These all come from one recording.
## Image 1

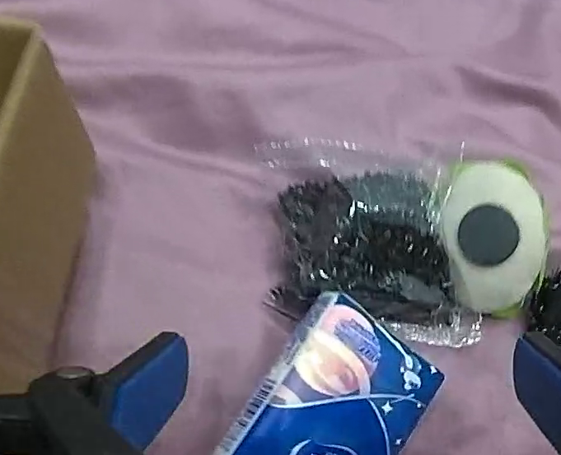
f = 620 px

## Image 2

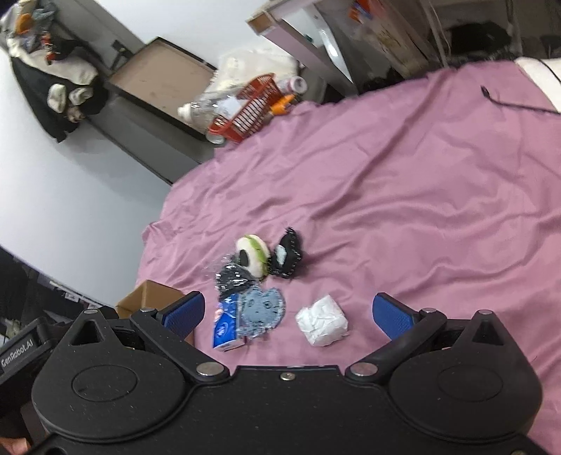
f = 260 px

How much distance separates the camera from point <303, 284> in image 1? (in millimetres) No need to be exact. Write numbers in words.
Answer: two hundred twenty-one millimetres
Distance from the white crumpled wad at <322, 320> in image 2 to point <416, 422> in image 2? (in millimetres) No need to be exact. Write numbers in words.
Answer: two hundred one millimetres
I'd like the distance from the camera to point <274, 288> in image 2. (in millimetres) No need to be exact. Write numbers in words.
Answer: three hundred eleven millimetres
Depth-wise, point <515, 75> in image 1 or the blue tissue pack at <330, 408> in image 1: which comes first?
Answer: the blue tissue pack at <330, 408> in image 1
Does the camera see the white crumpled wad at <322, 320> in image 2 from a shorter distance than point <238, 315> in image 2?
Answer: yes
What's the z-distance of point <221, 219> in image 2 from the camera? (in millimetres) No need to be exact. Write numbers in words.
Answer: four hundred seventy-eight millimetres
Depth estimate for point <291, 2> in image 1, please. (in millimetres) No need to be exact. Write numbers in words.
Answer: two hundred ninety-one millimetres
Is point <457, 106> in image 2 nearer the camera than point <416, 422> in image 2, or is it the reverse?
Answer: point <416, 422> in image 2
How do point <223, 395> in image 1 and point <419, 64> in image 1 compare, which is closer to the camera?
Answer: point <223, 395> in image 1
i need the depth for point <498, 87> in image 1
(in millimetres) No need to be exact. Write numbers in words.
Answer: two hundred eighty-four millimetres
